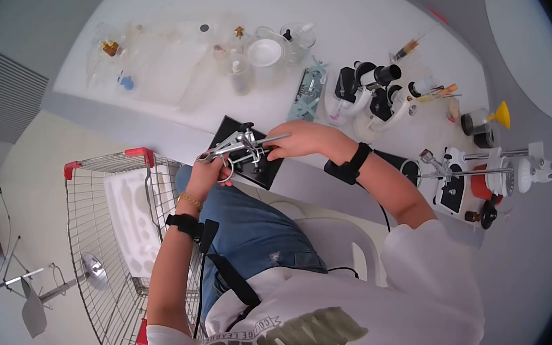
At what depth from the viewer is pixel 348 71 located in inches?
18.99

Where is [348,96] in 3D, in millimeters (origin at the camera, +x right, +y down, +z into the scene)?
(183, -190, 486)

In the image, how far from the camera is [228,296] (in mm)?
350

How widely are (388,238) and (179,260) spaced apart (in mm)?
340

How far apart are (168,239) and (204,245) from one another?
7.7 cm

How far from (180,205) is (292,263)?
25.1 centimetres

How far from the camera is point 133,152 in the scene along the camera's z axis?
1.669 feet

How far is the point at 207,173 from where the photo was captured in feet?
1.359

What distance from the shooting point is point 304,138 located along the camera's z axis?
1.244 feet

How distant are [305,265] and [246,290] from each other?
0.130 m

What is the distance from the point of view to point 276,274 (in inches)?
14.26

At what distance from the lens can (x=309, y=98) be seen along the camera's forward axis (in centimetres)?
55.2

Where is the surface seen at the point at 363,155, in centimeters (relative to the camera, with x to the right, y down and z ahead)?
(15.6, -3.1, 35.5)

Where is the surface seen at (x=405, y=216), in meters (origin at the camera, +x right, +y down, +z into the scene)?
(0.241, 0.081, 0.334)

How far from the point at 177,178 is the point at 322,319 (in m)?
0.640

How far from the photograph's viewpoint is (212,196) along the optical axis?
0.571m

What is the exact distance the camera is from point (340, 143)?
36.5cm

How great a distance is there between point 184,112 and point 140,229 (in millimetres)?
487
